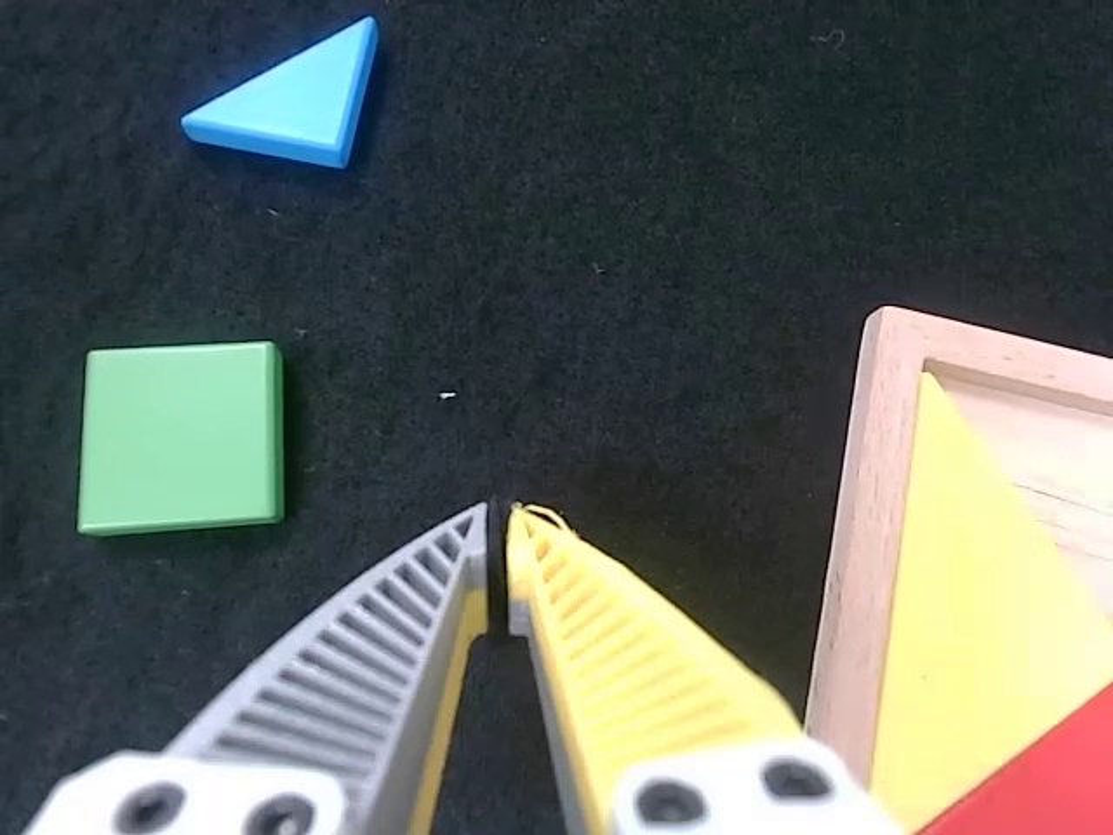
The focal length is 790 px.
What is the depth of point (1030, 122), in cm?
18.7
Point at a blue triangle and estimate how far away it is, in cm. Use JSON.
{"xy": [298, 103], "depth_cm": 17.1}
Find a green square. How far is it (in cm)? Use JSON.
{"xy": [183, 437], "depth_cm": 15.1}
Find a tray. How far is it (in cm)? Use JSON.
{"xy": [856, 541], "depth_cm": 16.1}
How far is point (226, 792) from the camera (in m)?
0.072
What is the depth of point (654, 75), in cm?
18.5
